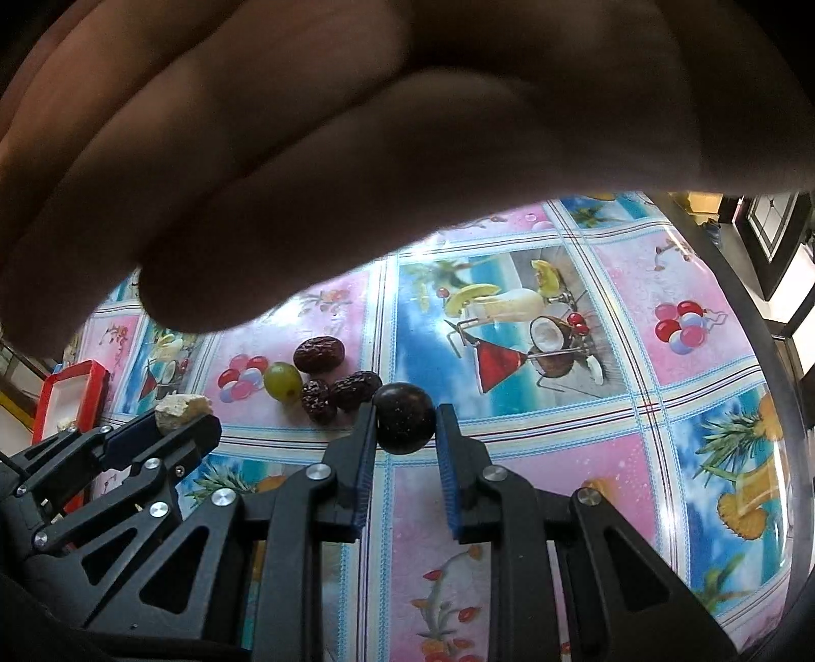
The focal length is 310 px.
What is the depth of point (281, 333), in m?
0.205
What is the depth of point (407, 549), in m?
0.112
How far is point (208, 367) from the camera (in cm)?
20.2
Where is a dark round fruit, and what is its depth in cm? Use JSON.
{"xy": [406, 414], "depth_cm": 10.8}
